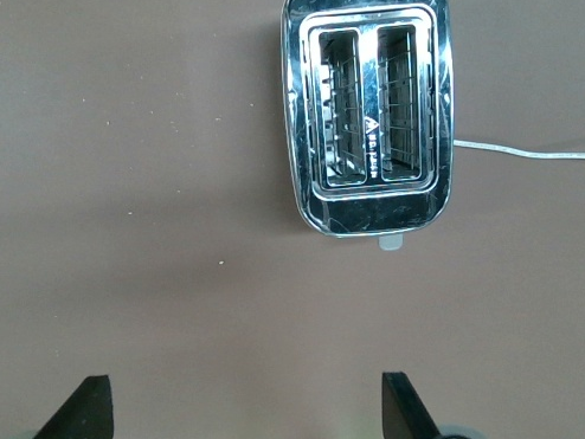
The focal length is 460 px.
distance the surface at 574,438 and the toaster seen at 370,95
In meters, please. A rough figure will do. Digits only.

0.64

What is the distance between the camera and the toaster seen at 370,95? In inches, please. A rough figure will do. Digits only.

16

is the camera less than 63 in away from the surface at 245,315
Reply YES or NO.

YES

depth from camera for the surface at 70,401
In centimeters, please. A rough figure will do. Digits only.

13

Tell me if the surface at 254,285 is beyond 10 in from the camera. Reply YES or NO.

YES

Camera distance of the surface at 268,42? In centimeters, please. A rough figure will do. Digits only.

57

